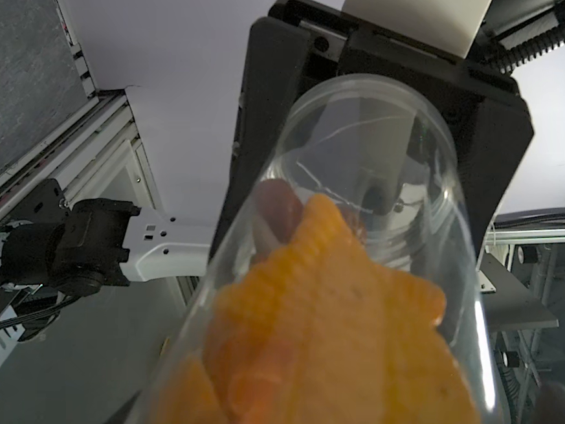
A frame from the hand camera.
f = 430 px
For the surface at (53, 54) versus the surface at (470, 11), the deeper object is the surface at (53, 54).
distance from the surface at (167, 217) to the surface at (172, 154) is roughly three hundred forty-one millimetres
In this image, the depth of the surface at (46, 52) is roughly five hundred seventy-four millimetres.
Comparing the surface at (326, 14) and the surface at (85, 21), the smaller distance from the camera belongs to the surface at (326, 14).
